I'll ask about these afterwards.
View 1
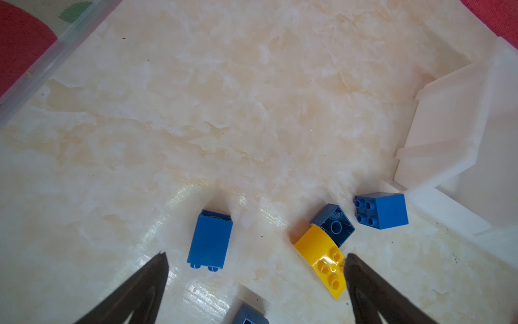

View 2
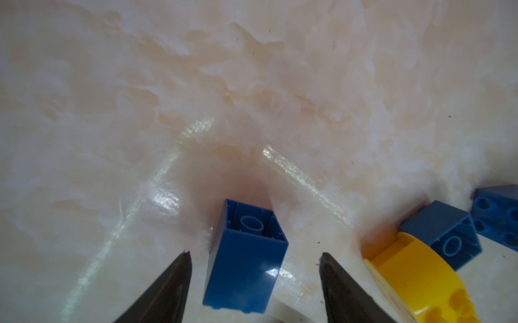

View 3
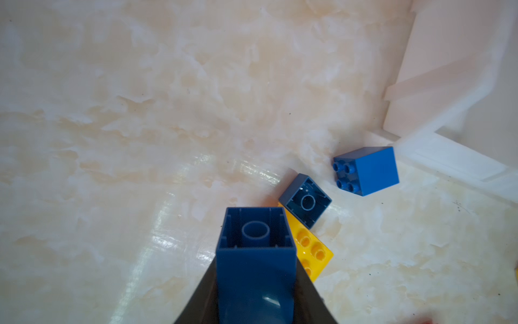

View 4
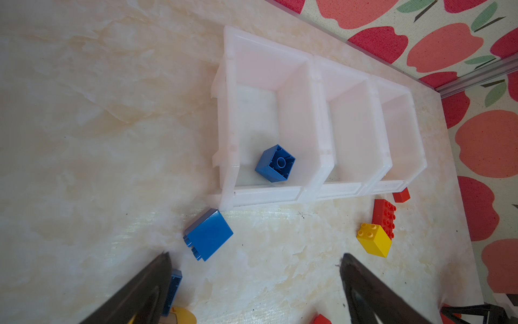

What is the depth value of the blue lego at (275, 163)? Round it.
23 cm

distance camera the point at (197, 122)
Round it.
24 cm

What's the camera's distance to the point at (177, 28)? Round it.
25 cm

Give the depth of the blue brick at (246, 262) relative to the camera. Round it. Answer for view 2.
8 cm

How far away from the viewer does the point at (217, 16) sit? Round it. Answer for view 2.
9 cm

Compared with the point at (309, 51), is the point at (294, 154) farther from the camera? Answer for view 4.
Nope

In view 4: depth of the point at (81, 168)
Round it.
18 cm

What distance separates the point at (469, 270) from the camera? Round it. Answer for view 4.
47 cm

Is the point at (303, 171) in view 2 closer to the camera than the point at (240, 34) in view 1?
Yep

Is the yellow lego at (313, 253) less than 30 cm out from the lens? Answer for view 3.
Yep

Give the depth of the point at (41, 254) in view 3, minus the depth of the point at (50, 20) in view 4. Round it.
-5 cm

